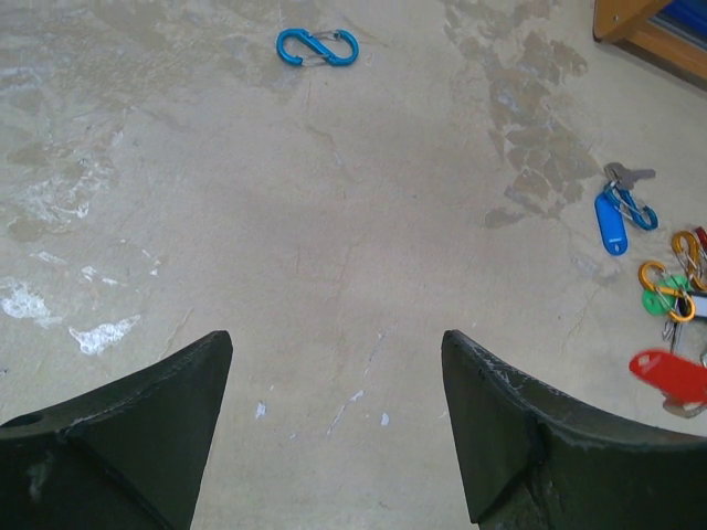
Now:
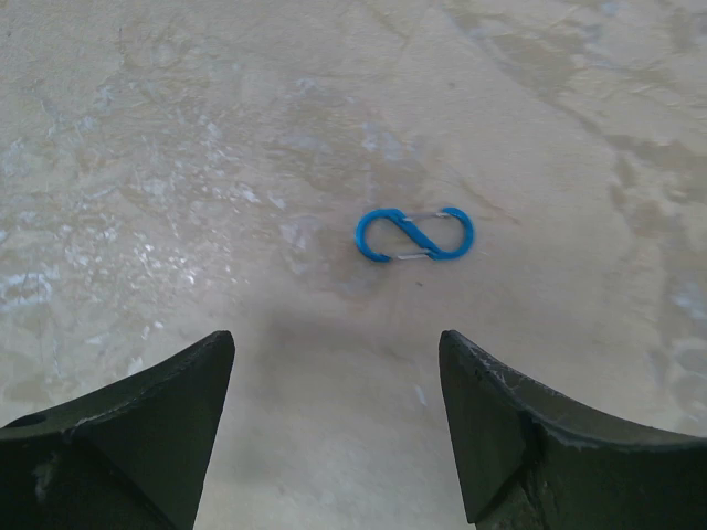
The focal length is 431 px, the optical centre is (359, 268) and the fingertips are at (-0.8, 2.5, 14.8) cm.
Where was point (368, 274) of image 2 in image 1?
[288, 75]
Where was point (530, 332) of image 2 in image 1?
[407, 117]
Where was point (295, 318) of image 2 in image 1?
[239, 104]
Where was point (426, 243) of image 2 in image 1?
[327, 52]
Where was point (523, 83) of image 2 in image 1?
out of view
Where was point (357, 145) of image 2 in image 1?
out of view
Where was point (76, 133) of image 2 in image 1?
out of view
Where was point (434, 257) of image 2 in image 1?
[333, 64]
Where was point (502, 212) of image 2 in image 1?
[376, 39]
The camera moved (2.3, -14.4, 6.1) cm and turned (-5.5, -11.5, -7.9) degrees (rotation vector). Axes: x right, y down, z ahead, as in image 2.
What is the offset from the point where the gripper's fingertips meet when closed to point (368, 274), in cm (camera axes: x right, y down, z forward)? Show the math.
Same point in image 1: (288, 75)
Lens distortion: small
With the camera's turn undone = (288, 75) rotated by (5.5, 11.5, 7.9) degrees = (405, 22)
Disparity in y = 22 − 274 = -252 px
Pixels from centre = 22 − 268 = -246 px
Depth = (focal length × move down − pixels from centre × move ahead) / disparity = (431 × (-14.4) − (-246) × 6.1) / (-252) = (-6206.4 − (-1500.6)) / (-252) = -4705.8 / (-252) = 18.7 cm
Right of the camera = (x − centre x) × depth / focal length = (368 − 359) × 18.7 / 431 = 0.4 cm
Down from the camera = (y − centre y) × depth / focal length = (274 − 268) × 18.7 / 431 = 0.3 cm
From the fingertips = (right, down, depth) − fingertips = (0.4, 0.3, 18.7) − (-0.8, 2.5, 14.8) = (1.2, -2.2, 3.9) cm
Between the fingers? no
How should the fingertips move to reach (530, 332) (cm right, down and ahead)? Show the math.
Same point in image 1: (407, 117)
Lens distortion: small
With the camera's turn undone = (407, 117) rotated by (5.5, 11.5, 7.9) degrees = (527, 75)
Disparity in y = 75 − 332 = -257 px
Pixels from centre = 75 − 268 = -193 px
Depth = (focal length × move down − pixels from centre × move ahead) / disparity = (431 × (-14.4) − (-193) × 6.1) / (-257) = (-6206.4 − (-1177.3)) / (-257) = -5029.1 / (-257) = 19.6 cm
Right of the camera = (x − centre x) × depth / focal length = (530 − 359) × 19.6 / 431 = 7.8 cm
Down from the camera = (y − centre y) × depth / focal length = (332 − 268) × 19.6 / 431 = 2.9 cm
From the fingertips = (right, down, depth) − fingertips = (7.8, 2.9, 19.6) − (-0.8, 2.5, 14.8) = (8.6, 0.4, 4.8) cm
Between the fingers? no
